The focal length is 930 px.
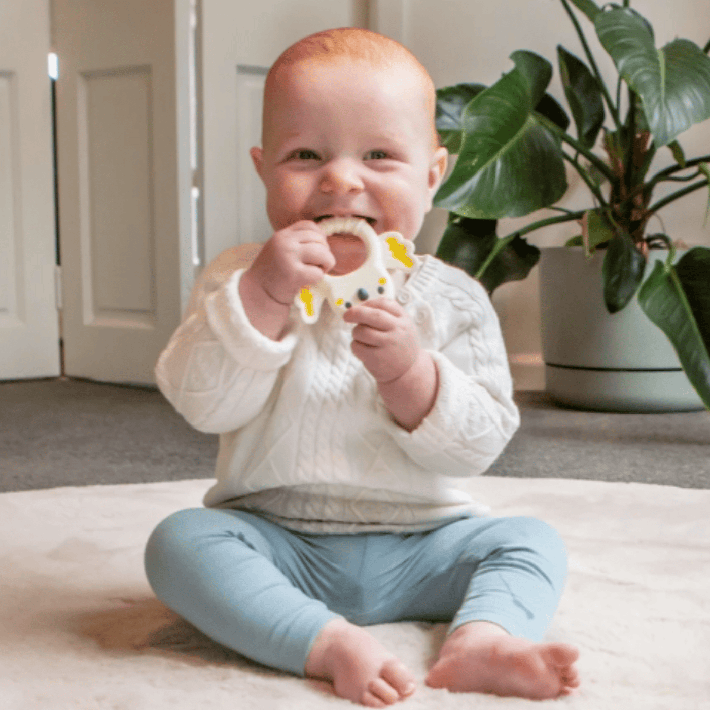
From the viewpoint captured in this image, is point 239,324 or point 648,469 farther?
point 648,469

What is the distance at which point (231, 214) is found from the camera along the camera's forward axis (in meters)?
2.43

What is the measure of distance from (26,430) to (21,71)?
1.24m

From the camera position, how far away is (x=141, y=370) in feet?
8.54

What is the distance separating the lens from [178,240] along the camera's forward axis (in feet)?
8.02

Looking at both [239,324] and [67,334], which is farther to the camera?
[67,334]

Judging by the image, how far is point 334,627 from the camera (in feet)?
2.30

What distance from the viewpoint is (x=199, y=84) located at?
2389mm

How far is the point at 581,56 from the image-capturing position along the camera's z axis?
8.29 ft

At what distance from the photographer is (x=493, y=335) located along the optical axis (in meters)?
0.90

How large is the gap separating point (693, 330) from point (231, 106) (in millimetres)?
1301

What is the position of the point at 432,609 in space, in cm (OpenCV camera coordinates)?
(7, 23, 85)

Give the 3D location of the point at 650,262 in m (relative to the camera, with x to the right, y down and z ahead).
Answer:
(0.66, -0.21, 2.09)

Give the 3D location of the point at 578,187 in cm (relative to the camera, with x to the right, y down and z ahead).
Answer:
(61, -46, 255)

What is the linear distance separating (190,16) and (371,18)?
0.49 m

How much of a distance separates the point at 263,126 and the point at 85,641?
1.57ft

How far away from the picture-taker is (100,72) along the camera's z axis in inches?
102

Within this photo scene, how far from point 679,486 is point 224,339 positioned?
3.15ft

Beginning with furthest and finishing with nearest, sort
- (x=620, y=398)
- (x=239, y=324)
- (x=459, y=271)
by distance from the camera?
(x=620, y=398)
(x=459, y=271)
(x=239, y=324)

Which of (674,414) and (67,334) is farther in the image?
(67,334)

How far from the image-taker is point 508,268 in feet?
6.91

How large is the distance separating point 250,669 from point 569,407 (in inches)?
66.1

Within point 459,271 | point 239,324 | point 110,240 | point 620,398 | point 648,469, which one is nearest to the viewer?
point 239,324
